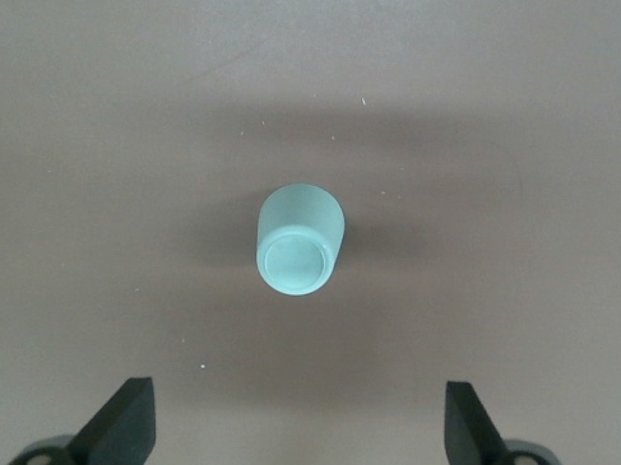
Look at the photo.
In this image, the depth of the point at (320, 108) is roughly 40.3 cm.
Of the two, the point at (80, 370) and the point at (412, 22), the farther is the point at (80, 370).
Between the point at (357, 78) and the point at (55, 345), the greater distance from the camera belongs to the point at (55, 345).
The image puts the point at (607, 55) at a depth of 37.7 cm.
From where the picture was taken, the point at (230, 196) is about 43.4 cm away.
